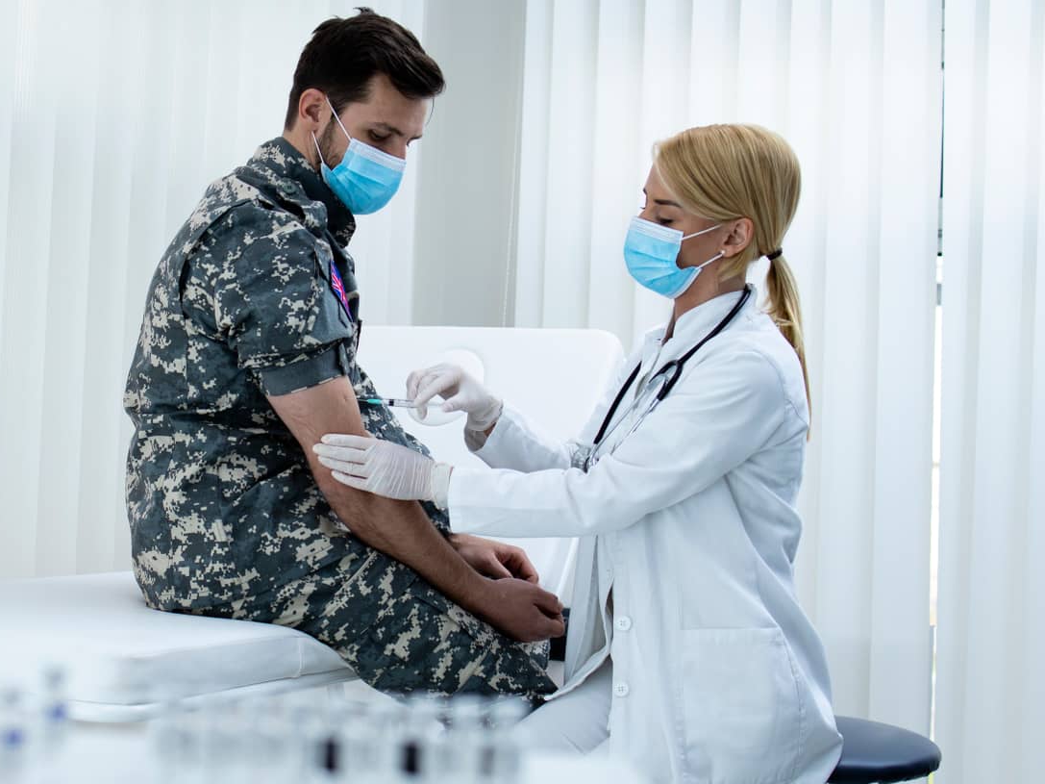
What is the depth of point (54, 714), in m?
0.607
